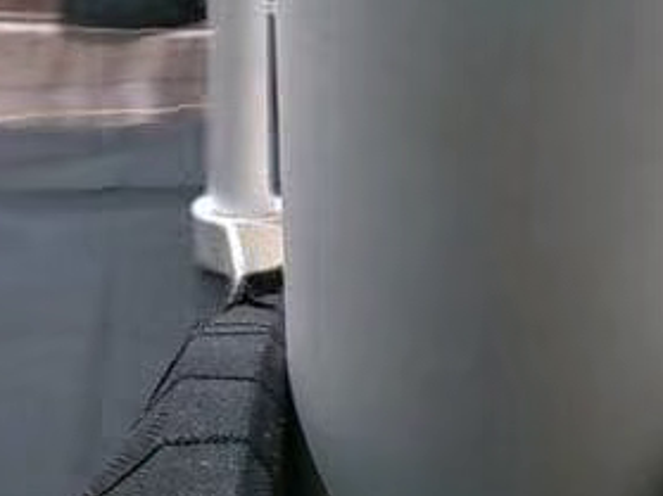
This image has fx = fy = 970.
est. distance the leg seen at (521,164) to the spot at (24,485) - 39 centimeters
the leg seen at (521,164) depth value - 6 centimeters
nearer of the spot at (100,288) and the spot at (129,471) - the spot at (129,471)
